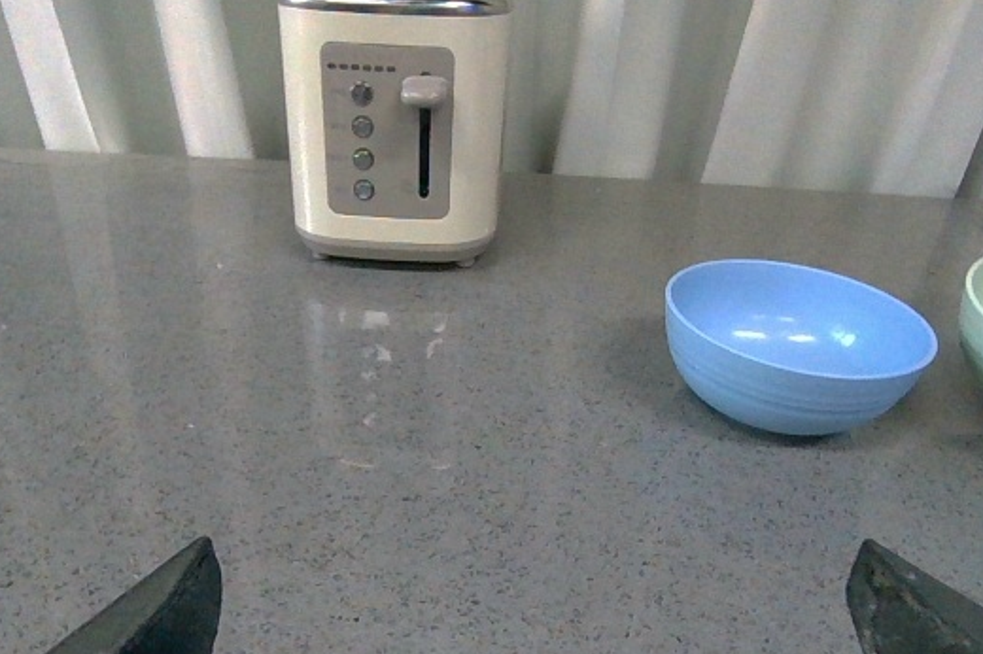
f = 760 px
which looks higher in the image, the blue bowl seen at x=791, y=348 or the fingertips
The blue bowl seen at x=791, y=348.
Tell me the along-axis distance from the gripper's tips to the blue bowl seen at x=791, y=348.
0.321 m.
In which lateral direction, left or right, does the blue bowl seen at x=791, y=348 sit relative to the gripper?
Right.
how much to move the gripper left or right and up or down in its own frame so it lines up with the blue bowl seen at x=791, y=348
0.187 m to the right; 0.120 m down.
